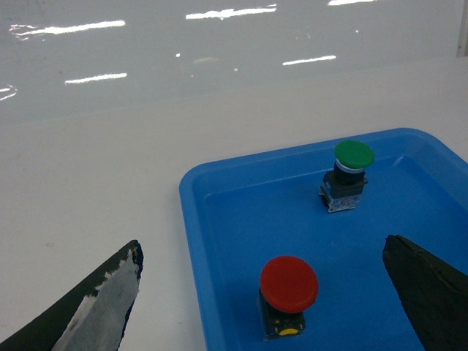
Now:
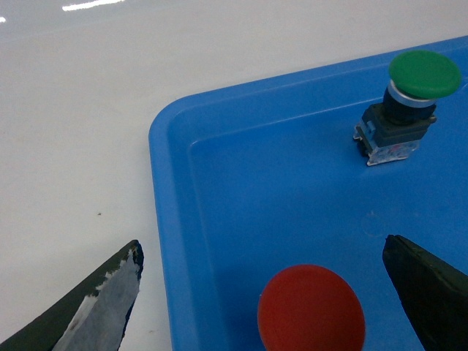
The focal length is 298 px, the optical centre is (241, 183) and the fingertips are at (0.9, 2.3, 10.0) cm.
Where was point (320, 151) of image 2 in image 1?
[296, 202]
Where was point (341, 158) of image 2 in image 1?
[311, 207]
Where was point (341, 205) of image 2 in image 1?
[311, 238]
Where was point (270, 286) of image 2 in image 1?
[266, 267]
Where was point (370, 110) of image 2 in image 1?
[327, 175]
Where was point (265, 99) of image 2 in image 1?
[257, 166]
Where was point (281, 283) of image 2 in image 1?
[273, 265]
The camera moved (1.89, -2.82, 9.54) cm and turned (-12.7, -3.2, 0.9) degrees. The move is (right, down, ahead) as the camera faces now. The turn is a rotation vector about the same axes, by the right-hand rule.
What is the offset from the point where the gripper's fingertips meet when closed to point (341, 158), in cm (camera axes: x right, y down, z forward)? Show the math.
Same point in image 1: (311, 207)
Lens distortion: small
Corrected for the turn = (311, 207) rotated by (12.7, 3.2, -0.9) degrees = (329, 139)
Parallax in y = 139 - 158 = -19 px
Pixels from centre = 139 - 183 = -44 px
Depth = (focal length * move down - pixels from centre * move ahead) / parallax = (298 * (-2.82) - (-44) * 9.54) / (-19) = (-840.36 - (-419.76)) / (-19) = -420.6 / (-19) = 22.1 cm
Right of the camera = (x - centre x) * depth / focal length = (341 - 241) * 22.1 / 298 = 7.4 cm
Down from the camera = (y - centre y) * depth / focal length = (158 - 183) * 22.1 / 298 = -1.9 cm
From the fingertips = (right, down, depth) - fingertips = (7.4, -1.9, 22.1) - (0.9, 2.3, 10.0) = (6.5, -4.2, 12.1) cm
Between the fingers? no
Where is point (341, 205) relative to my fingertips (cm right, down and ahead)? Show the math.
Same point in image 1: (311, 238)
Lens distortion: small
Corrected for the turn = (311, 238) rotated by (12.7, 3.2, -0.9) degrees = (328, 170)
Parallax in y = 170 - 205 = -35 px
Pixels from centre = 170 - 183 = -13 px
Depth = (focal length * move down - pixels from centre * move ahead) / parallax = (298 * (-2.82) - (-13) * 9.54) / (-35) = (-840.36 - (-124.02)) / (-35) = -716.34 / (-35) = 20.5 cm
Right of the camera = (x - centre x) * depth / focal length = (341 - 241) * 20.5 / 298 = 6.9 cm
Down from the camera = (y - centre y) * depth / focal length = (205 - 183) * 20.5 / 298 = 1.5 cm
From the fingertips = (right, down, depth) - fingertips = (6.9, 1.5, 20.5) - (0.9, 2.3, 10.0) = (6.0, -0.8, 10.5) cm
Between the fingers? no
